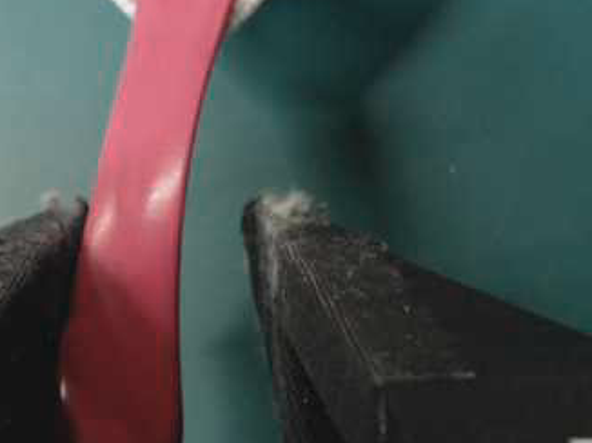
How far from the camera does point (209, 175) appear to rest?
19.7 cm

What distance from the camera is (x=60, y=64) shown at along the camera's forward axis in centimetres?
21.0

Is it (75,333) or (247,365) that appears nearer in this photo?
(75,333)

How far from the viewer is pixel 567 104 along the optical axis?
0.188m

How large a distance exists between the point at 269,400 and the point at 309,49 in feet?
0.194

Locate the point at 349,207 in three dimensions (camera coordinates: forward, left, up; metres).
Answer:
(0.191, -0.008, 0.002)

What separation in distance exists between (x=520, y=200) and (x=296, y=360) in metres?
0.068

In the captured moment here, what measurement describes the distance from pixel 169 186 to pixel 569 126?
73 mm

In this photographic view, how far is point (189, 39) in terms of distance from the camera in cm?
15.6

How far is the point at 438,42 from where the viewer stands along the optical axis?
0.641ft

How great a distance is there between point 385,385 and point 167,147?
0.215ft

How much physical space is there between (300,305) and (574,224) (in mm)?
77

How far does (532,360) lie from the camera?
0.090 meters

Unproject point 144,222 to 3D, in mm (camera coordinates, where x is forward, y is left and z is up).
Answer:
(140, 18, 0)

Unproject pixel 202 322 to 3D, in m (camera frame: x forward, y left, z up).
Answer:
(0.190, 0.015, -0.016)

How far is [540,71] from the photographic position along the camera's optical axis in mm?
191

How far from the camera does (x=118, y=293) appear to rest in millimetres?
137

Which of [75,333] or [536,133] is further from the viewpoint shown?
[536,133]

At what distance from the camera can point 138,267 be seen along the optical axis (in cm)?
13.8
